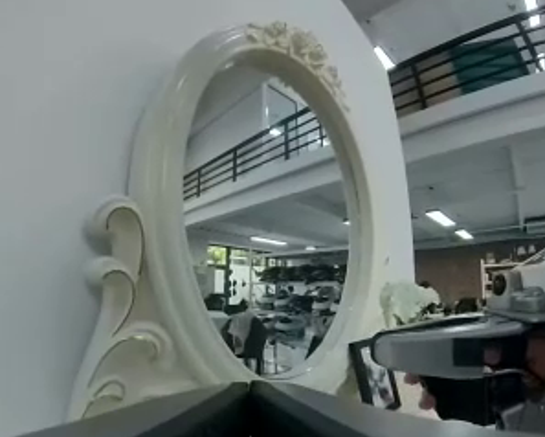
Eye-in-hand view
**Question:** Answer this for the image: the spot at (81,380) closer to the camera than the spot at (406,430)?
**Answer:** No

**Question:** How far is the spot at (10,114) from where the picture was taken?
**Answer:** 8.9 inches

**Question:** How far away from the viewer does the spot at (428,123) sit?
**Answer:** 109.1 inches

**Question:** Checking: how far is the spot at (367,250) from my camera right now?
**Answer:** 24.6 inches

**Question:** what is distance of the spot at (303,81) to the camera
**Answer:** 22.9 inches

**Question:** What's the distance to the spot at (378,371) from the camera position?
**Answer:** 19.2 inches

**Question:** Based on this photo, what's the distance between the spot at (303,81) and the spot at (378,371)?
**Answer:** 24.5 inches

